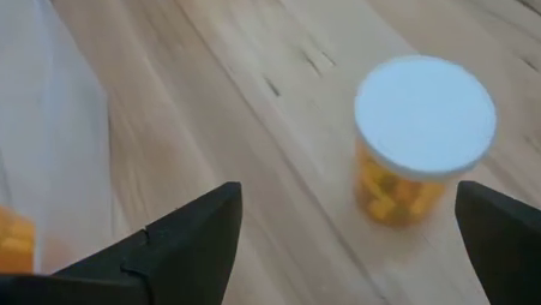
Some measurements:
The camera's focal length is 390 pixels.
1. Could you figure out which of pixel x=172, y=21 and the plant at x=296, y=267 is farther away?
The camera can't see the plant from here.
